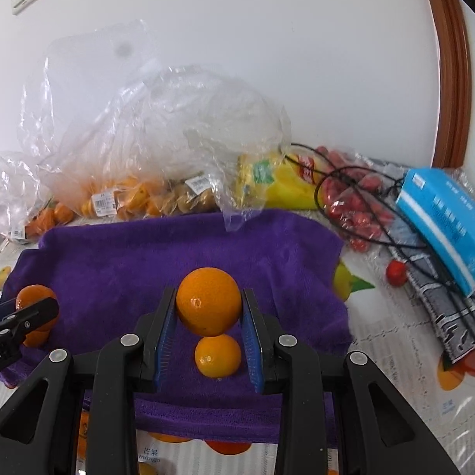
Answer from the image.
Q1. If a ripple spread out evenly in all directions from the camera, which object would it pass first, the smaller orange at 34,293 or the small orange at 209,303?
[a] the smaller orange
[b] the small orange
A1. b

Q2. A time-of-flight sensor at the camera times light round trips. Which gives the shorter round trip: the small orange at 209,303 or the smaller orange at 34,293?
[a] the small orange
[b] the smaller orange
A2. a

Q3. If the smaller orange at 34,293 gets towed away from the middle of the image, which side goes last, left or right?
[a] left
[b] right
A3. b

